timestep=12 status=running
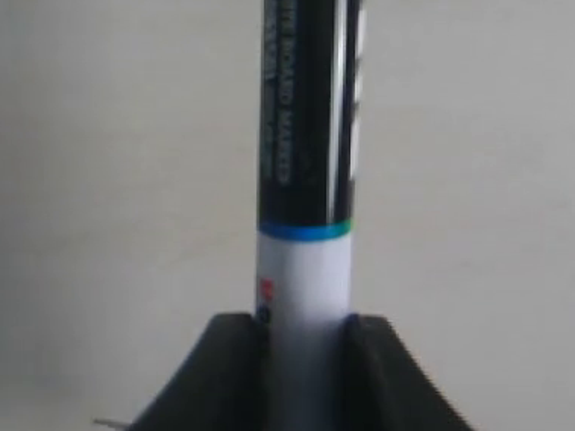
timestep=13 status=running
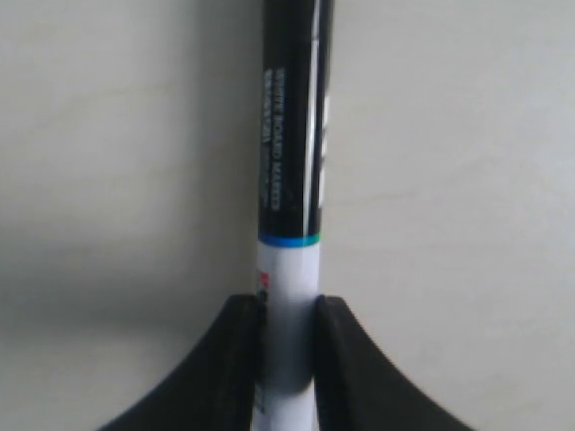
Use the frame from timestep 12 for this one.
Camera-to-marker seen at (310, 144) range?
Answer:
I'd estimate 99 millimetres.
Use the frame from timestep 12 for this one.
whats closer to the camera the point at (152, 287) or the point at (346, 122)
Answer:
The point at (346, 122) is closer.
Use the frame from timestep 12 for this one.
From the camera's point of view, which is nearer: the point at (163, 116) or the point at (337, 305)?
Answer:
Should be the point at (337, 305).
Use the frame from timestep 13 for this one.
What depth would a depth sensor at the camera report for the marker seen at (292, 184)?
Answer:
Roughly 103 millimetres.
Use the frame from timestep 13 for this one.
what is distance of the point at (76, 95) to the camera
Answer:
112 millimetres from the camera.
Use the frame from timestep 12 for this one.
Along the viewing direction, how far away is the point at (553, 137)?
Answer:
160 millimetres or so.
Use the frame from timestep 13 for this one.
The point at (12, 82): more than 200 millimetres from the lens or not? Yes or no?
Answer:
no
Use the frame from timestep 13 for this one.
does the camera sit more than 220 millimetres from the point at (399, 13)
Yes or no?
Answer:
no
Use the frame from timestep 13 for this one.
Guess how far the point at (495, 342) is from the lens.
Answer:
Close to 143 millimetres.
